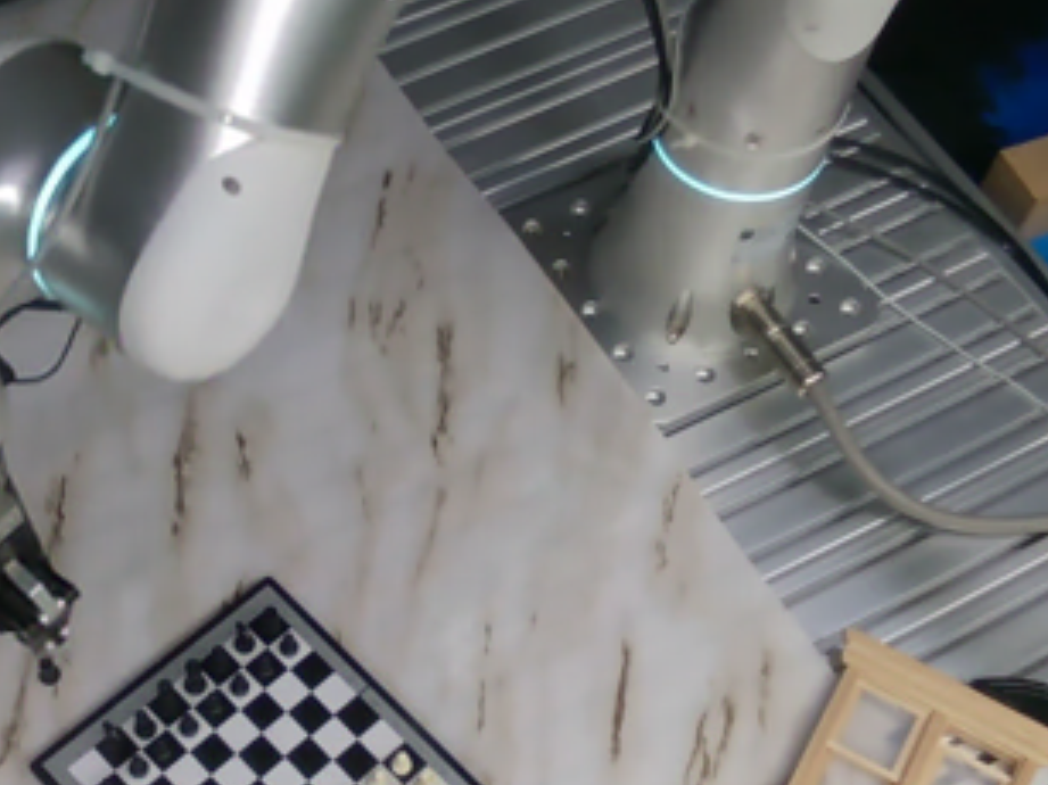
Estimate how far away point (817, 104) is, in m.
1.005
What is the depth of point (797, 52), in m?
0.960
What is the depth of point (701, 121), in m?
1.038
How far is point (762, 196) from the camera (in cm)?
107.6
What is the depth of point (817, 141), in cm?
104.5
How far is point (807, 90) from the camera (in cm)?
99.0
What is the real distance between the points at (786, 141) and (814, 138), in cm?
2.2
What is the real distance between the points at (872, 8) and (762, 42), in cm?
6.5
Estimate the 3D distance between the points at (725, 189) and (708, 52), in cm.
10.5
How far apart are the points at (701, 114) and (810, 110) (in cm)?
6.9
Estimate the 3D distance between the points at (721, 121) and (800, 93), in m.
0.054
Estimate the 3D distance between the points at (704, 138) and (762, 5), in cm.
11.6
